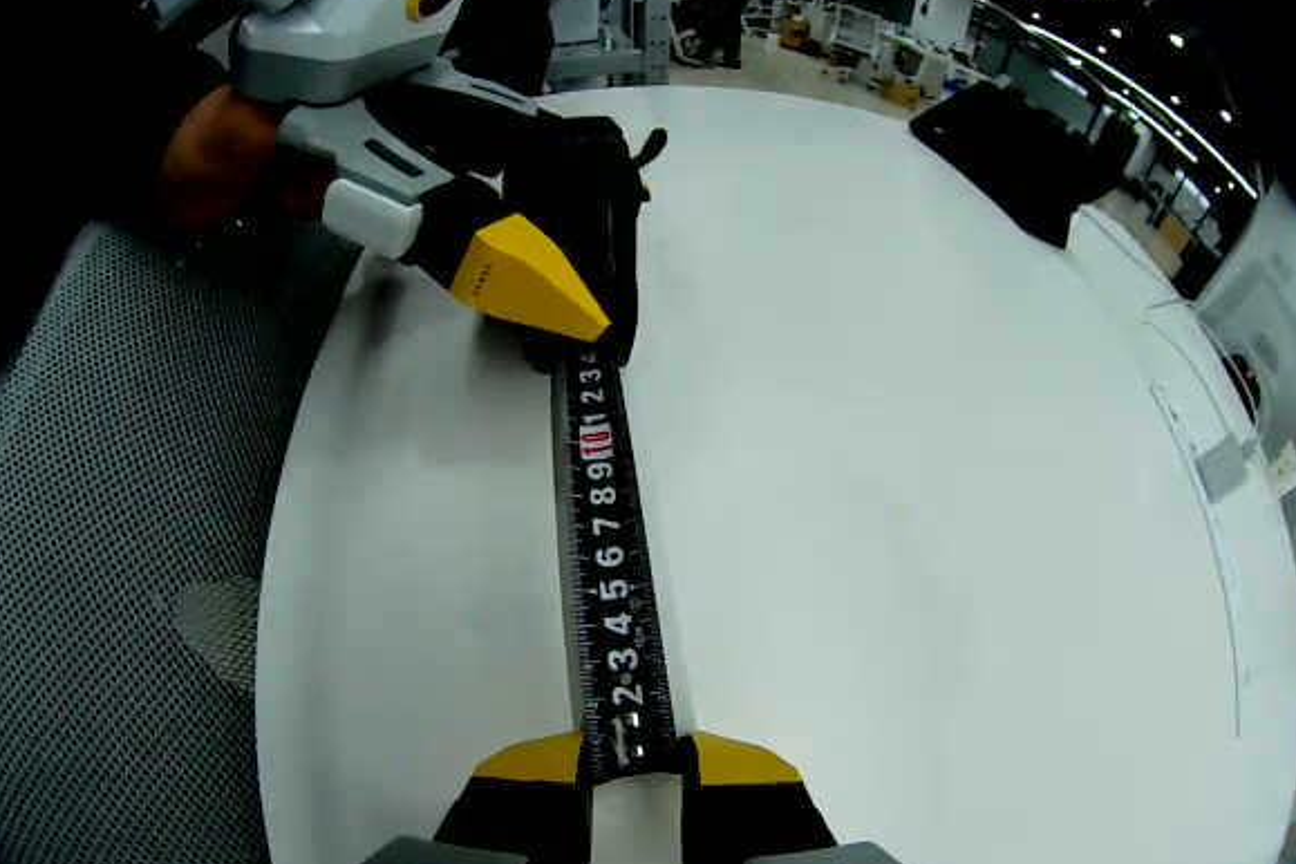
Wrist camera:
Operator: i need the depth for the tape measure
Report lengths in centimeters. A rough figure will do. Don't use digits.
Robot: Twelve centimetres
Operator: How about the tape measure, does it exceed 1 centimetre across?
Robot: Yep
